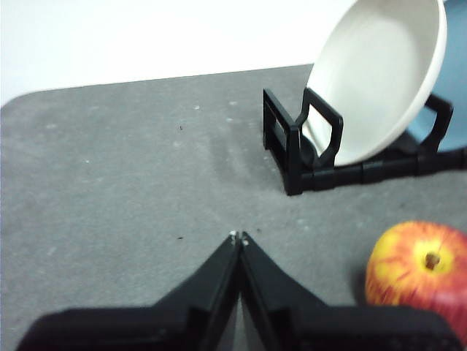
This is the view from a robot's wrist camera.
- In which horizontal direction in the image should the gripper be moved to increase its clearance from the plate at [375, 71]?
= left
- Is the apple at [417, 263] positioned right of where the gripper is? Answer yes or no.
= yes
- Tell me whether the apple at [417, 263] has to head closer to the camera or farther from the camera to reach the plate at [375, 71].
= farther
